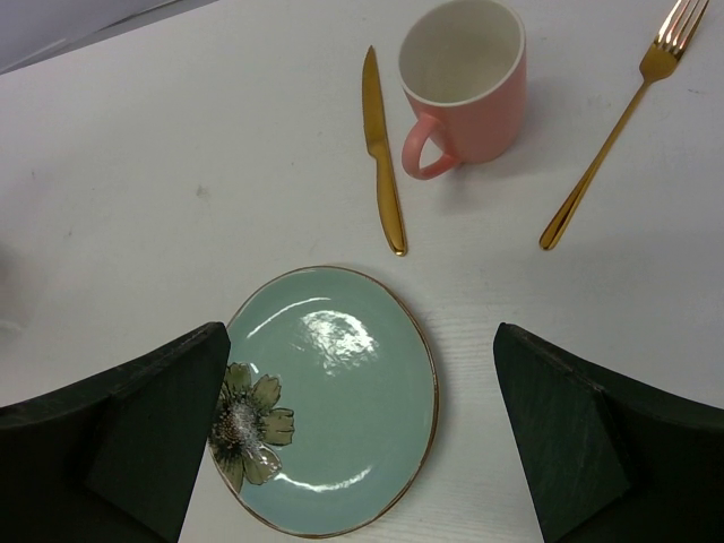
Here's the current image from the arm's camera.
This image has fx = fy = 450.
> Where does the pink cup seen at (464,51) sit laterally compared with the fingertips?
Compared with the fingertips, the pink cup seen at (464,51) sits off to the side by 7.3 cm to the right.
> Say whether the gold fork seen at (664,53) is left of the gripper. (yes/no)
No.
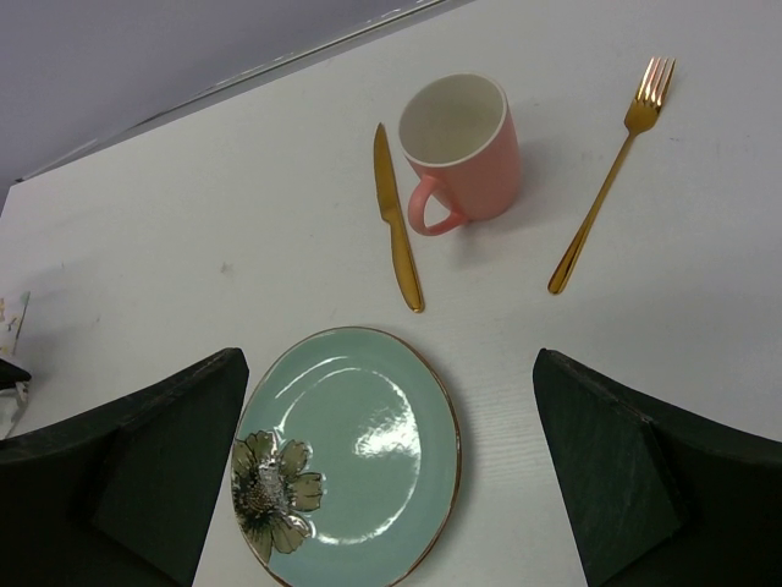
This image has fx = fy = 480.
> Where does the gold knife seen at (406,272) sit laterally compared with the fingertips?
Compared with the fingertips, the gold knife seen at (406,272) sits off to the side by 1.5 cm to the right.
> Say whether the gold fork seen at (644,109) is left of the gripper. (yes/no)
No.
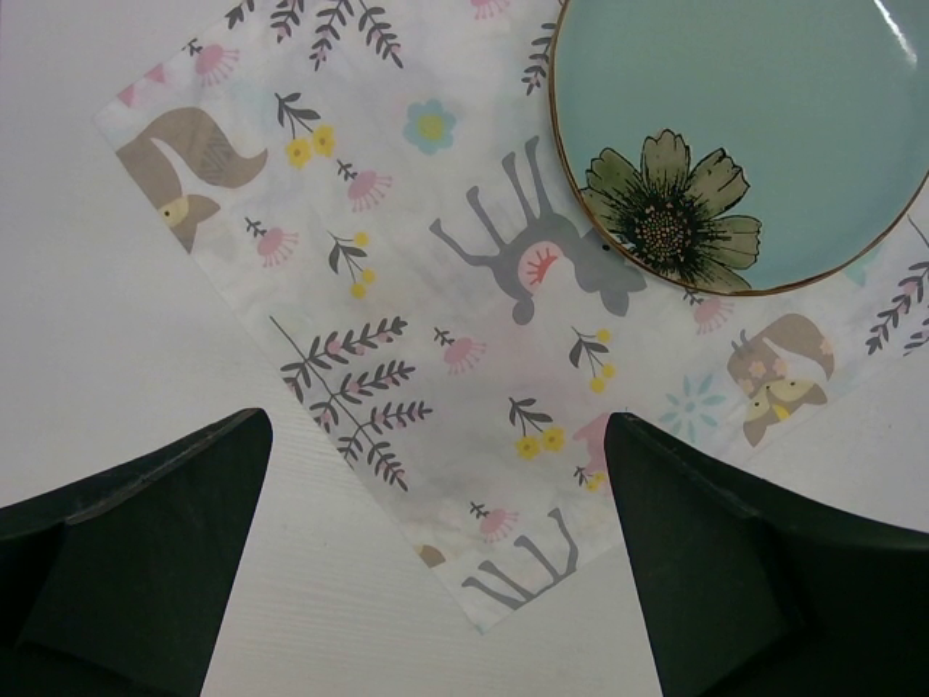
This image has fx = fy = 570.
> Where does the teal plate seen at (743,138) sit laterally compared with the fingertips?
Compared with the fingertips, the teal plate seen at (743,138) sits off to the side by 15.0 cm to the right.
